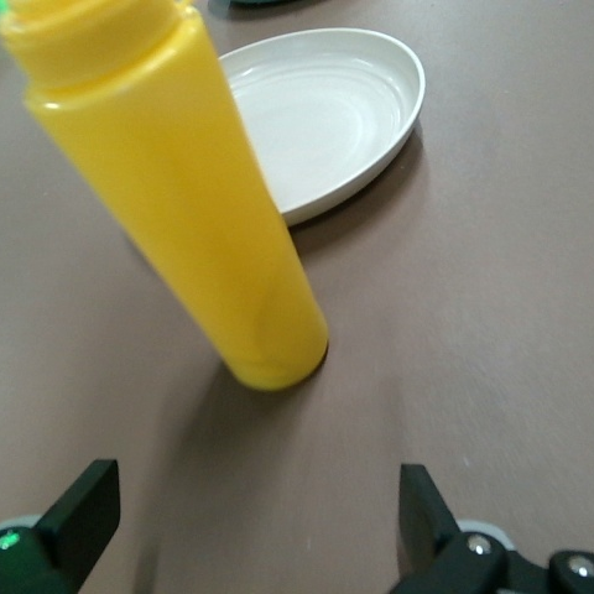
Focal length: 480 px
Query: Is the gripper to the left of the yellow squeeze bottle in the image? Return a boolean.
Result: false
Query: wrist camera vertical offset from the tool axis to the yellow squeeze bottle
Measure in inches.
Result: up by 4.3
